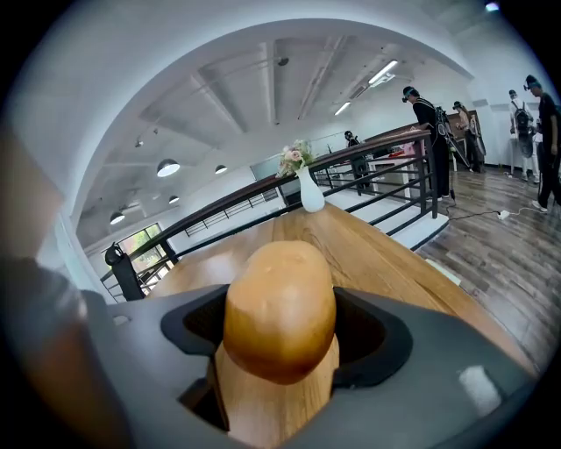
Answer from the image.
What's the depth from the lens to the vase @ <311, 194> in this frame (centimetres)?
approximately 57 cm

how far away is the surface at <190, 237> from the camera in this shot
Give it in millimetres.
approximately 6084 mm

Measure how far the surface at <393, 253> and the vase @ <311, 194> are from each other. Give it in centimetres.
approximately 41 cm

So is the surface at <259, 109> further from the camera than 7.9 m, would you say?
no

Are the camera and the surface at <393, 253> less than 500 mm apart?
yes

